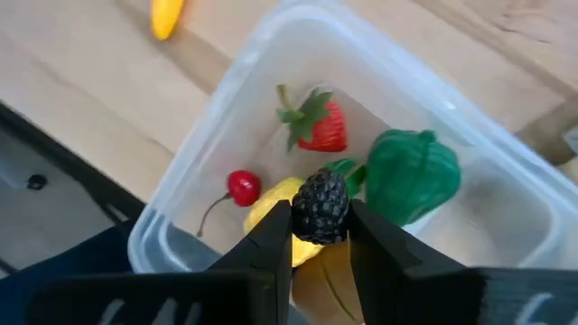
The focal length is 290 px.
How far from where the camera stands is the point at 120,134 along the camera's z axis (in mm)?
221

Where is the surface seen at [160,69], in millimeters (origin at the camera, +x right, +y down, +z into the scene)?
(-93, -65, 203)

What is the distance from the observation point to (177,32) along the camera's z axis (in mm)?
195

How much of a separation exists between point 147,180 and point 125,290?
0.212 meters

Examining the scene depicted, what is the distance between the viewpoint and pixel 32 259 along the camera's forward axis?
4.791 ft

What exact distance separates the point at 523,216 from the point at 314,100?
0.486 feet

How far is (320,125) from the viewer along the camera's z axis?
15.9 cm

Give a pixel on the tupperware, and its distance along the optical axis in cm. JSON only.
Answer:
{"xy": [181, 203], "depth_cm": 22.4}

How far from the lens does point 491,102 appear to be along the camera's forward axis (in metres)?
0.170

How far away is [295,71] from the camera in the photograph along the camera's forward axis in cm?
18.7

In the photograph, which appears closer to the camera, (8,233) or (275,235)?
(275,235)

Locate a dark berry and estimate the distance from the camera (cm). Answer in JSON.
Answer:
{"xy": [320, 207], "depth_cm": 9.6}

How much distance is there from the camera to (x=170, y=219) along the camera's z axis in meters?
0.230

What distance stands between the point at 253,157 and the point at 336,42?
0.092 m

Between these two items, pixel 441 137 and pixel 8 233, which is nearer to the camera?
pixel 441 137

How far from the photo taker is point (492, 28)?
16.1 centimetres

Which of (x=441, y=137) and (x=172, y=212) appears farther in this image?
(x=172, y=212)

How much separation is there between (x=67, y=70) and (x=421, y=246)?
264 mm

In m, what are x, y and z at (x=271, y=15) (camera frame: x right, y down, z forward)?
(-0.015, -0.091, 0.181)
